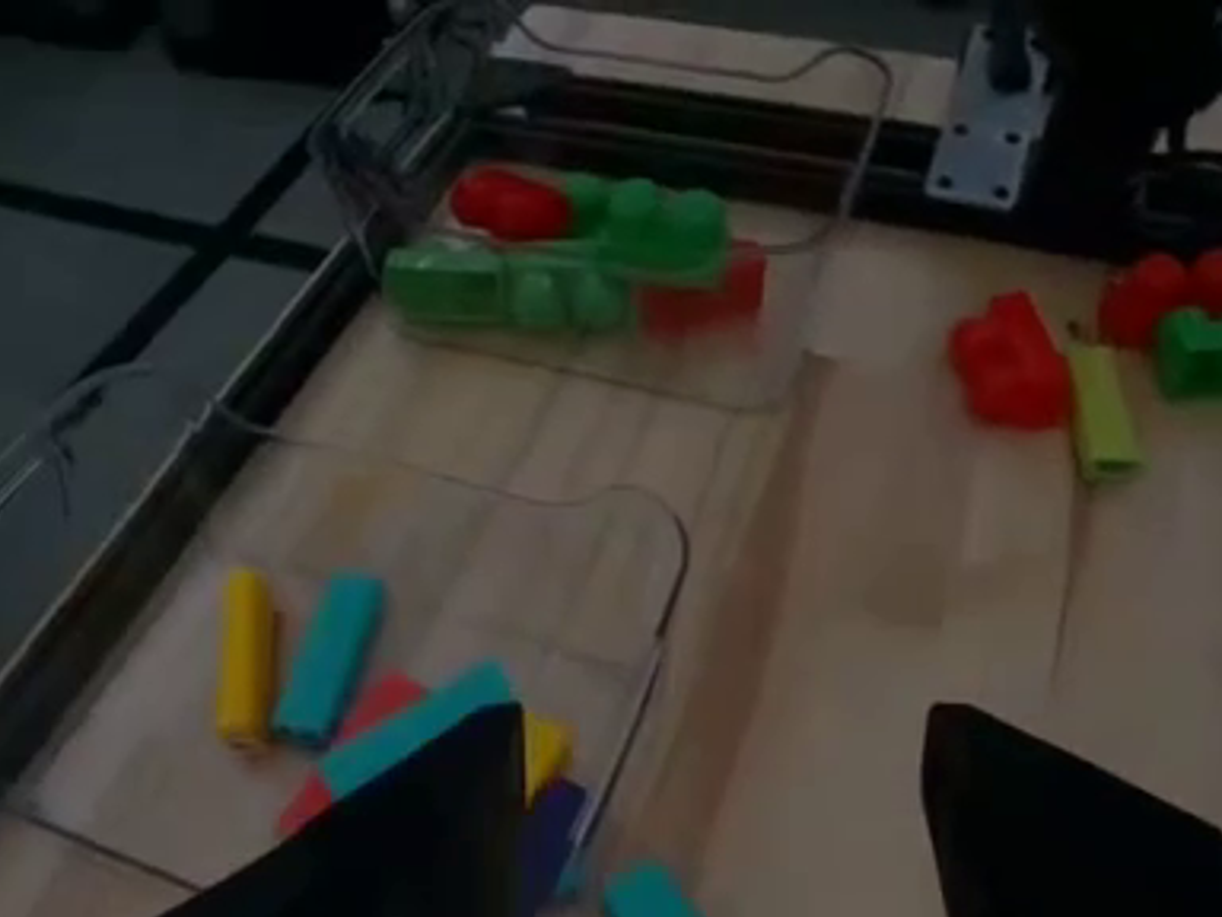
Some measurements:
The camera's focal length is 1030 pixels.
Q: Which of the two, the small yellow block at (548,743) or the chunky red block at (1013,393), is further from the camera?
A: I'd go with the chunky red block.
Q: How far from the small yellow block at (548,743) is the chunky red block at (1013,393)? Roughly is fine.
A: My estimate is 27 centimeters.
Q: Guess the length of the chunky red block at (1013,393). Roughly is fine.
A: close to 6 centimeters
